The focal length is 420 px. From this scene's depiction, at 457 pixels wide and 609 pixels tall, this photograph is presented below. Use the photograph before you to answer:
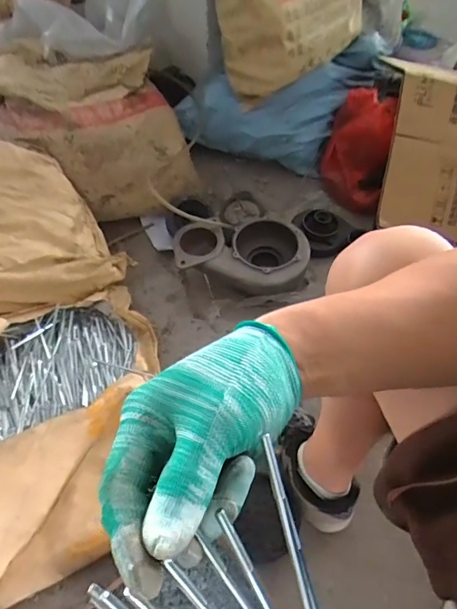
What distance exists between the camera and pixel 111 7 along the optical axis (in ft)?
3.175

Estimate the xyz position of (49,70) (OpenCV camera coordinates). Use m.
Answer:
(-0.381, -0.499, 0.900)

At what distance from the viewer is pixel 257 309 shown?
94.7 cm

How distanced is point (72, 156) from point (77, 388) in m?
0.467

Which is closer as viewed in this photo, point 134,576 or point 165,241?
point 134,576

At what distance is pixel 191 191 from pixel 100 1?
48.3 centimetres

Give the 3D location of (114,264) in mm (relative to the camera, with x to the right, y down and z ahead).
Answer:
(-234, -84, 876)

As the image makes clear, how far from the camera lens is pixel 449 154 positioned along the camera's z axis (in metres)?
0.907

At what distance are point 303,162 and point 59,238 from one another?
0.655 m

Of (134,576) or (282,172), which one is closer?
(134,576)

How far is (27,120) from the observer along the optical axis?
0.874 m

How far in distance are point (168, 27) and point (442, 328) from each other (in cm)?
111.6

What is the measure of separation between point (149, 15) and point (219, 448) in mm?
1161

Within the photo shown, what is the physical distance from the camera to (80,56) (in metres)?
1.002

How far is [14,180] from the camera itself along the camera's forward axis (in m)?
0.806

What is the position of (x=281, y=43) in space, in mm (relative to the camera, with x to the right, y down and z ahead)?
(114, -566, 914)

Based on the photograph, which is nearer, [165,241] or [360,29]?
[165,241]

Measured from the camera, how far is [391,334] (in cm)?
28.5

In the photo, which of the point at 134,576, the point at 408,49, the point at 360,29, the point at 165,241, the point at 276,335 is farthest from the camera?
the point at 408,49

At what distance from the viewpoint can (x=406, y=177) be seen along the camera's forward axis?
894 millimetres

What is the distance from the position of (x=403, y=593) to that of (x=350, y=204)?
2.609 feet

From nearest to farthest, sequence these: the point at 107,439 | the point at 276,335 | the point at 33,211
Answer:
the point at 276,335
the point at 107,439
the point at 33,211

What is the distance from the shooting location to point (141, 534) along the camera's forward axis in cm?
19.6
